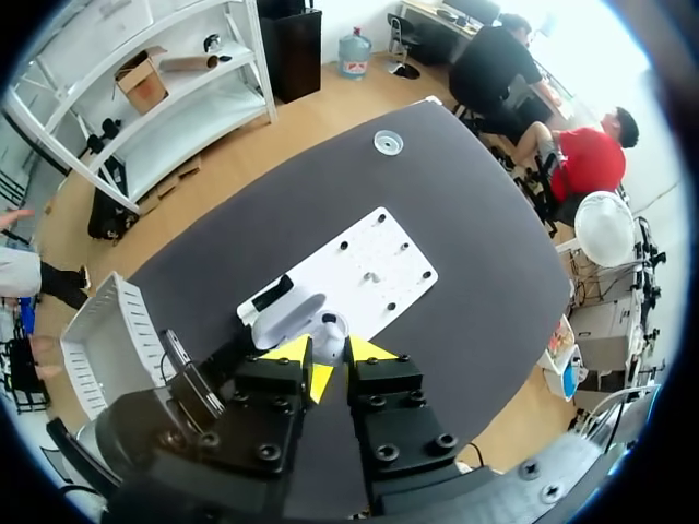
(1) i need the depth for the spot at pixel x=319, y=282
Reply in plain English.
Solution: The spot at pixel x=319, y=282 sits about 350 millimetres away.
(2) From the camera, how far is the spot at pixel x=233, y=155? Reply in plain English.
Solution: Depth: 1275 millimetres.
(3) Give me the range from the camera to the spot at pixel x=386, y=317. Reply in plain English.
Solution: It's 342 millimetres away.
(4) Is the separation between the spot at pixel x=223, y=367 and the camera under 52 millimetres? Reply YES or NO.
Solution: NO
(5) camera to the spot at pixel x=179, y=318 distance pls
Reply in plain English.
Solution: 326 millimetres, roughly.
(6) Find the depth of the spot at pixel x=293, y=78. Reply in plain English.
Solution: Roughly 1224 millimetres from the viewpoint.
